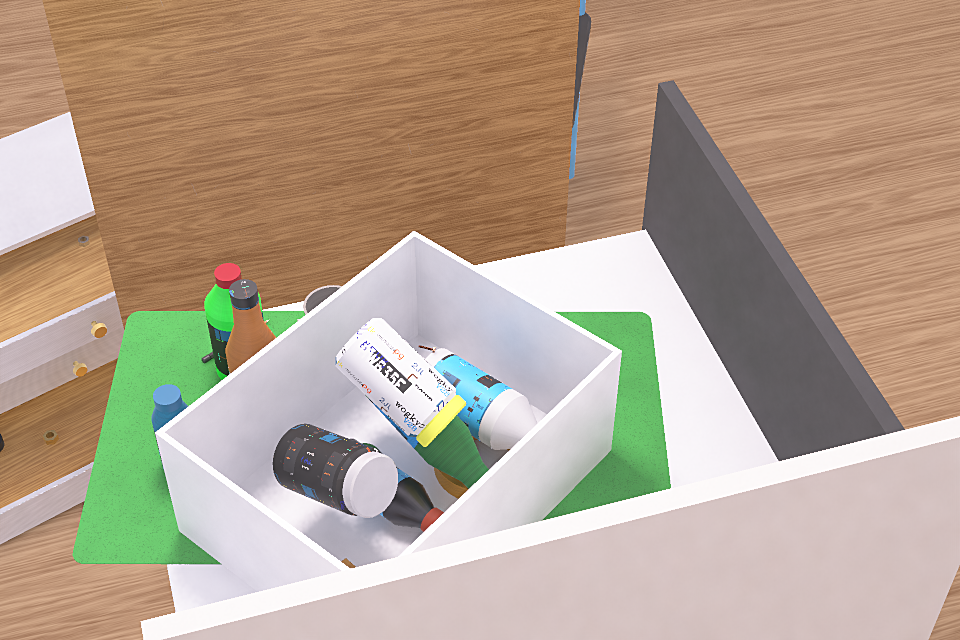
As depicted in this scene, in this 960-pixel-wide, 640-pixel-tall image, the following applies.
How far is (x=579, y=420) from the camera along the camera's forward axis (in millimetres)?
1567

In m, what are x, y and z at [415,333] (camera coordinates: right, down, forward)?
(-0.080, 0.017, 1.808)

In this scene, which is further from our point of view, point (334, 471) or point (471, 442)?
point (471, 442)

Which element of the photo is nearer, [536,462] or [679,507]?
[679,507]

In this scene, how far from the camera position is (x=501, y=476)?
1470 mm

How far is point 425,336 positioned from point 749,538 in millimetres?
682

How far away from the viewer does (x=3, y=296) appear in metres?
2.633

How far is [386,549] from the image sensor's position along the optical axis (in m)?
1.589

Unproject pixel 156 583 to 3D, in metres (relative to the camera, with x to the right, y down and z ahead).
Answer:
(-0.593, 0.483, 2.662)

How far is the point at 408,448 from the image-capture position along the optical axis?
1688 mm

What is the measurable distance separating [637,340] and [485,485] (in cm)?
43.5

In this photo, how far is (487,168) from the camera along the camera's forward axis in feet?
7.385

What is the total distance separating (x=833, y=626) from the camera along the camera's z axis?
4.497ft

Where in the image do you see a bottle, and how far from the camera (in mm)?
(485, 402), 1618 mm

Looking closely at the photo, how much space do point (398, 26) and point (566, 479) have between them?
29.05 inches

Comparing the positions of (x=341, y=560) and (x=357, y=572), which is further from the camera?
(x=341, y=560)

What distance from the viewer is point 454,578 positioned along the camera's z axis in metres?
1.122

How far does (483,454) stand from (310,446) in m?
0.246
